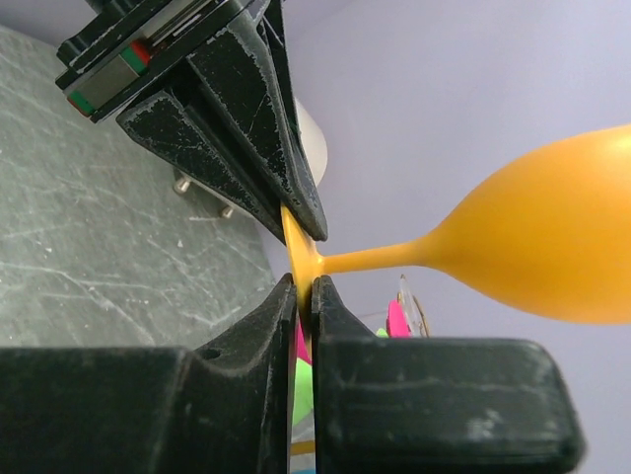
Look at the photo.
Can you estimate how far the surface at [273, 277] is from the surface at [611, 169], in cm? Answer in JSON. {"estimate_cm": 79.9}
Determine the distance from the surface at [587, 344] to the surface at [307, 121]. Answer in cm. Answer in JSON. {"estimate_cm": 63.4}
What depth would a depth sensor at the camera report for the surface at [307, 121], in cm? Answer in JSON. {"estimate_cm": 71.8}
